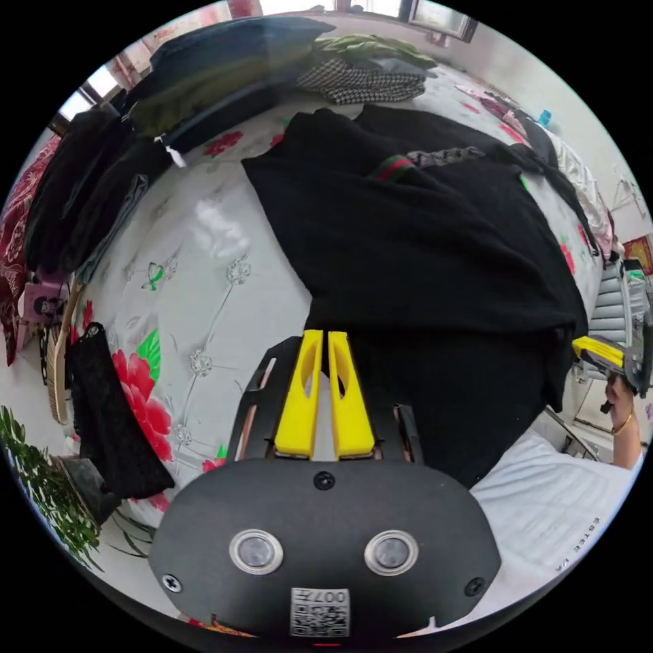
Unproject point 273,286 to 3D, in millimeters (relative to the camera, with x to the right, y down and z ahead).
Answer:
(-61, -53, 211)

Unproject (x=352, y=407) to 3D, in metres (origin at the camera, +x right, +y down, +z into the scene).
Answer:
(0.010, 0.031, 0.075)

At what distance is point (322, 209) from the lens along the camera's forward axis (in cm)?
21.9

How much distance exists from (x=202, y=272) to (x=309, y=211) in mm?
162

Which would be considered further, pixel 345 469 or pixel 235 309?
pixel 235 309

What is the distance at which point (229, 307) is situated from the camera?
211 mm

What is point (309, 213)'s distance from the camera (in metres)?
0.221

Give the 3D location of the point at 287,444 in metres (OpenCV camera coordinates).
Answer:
(-0.014, 0.040, 0.060)

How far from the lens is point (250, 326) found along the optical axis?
0.209 metres

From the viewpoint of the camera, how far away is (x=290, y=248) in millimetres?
218

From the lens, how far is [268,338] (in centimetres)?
20.8

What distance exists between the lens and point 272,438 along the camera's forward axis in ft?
0.204

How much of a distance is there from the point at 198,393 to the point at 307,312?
176mm

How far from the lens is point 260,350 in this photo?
20.8 cm

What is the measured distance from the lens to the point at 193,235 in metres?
0.218

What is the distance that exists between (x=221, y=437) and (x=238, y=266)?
21.9cm

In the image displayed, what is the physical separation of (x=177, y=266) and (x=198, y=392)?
18.0 centimetres

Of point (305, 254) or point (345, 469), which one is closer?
point (345, 469)

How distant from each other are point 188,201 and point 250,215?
0.142 meters

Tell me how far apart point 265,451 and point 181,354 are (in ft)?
0.757
